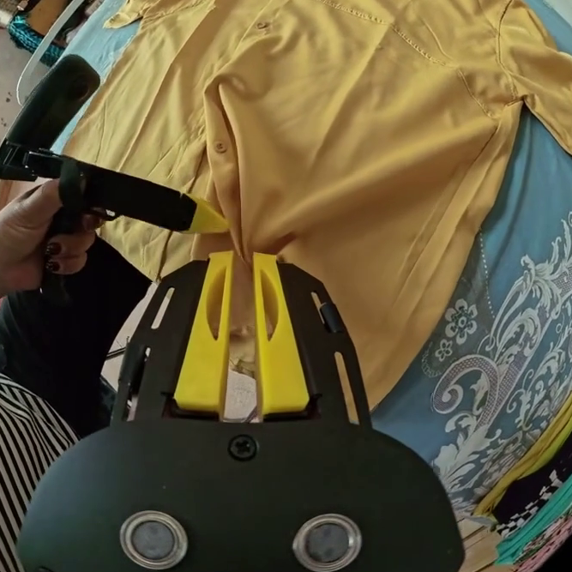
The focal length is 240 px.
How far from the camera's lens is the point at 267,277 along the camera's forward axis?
0.102 metres

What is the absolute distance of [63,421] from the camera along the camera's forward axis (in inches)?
8.81

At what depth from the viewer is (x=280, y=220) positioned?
0.216 metres

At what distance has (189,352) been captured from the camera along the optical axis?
70 millimetres

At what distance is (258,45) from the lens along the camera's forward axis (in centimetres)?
21.4

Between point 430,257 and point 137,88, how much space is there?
0.473 m

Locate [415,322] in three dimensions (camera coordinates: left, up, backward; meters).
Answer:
(-0.119, -0.035, -0.208)

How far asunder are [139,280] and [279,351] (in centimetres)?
41.7

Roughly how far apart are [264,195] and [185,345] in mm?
175

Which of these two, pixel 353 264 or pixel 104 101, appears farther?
pixel 104 101

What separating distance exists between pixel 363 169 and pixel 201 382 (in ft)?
0.724

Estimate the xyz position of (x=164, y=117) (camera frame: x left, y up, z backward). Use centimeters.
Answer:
(15.9, 23.1, -24.7)

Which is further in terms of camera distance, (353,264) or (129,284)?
(129,284)

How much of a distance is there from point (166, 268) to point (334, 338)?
230 mm

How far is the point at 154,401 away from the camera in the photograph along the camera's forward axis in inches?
2.18

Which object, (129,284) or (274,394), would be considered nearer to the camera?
(274,394)

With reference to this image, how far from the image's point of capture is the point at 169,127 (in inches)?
9.73

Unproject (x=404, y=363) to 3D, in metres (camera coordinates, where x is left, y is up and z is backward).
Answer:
(-0.112, -0.072, -0.209)

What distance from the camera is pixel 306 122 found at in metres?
0.216

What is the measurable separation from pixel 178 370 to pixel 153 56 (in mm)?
486

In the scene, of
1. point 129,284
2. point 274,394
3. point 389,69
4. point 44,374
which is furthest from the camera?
point 129,284

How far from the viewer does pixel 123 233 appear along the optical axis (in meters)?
0.264

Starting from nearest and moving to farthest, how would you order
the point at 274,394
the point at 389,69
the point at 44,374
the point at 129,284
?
the point at 274,394
the point at 389,69
the point at 44,374
the point at 129,284
